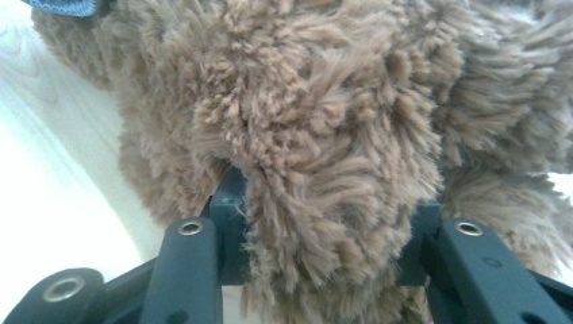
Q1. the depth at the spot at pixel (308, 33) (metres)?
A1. 0.074 metres from the camera.

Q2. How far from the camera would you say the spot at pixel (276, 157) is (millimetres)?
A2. It's 73 millimetres away.

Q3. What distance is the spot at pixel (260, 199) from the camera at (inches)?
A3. 2.9 inches.

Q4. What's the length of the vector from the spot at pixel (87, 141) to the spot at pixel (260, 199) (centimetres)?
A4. I'd say 15.0 centimetres.

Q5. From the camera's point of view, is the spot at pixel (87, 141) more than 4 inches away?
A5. Yep

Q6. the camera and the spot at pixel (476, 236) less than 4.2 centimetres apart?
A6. Nope

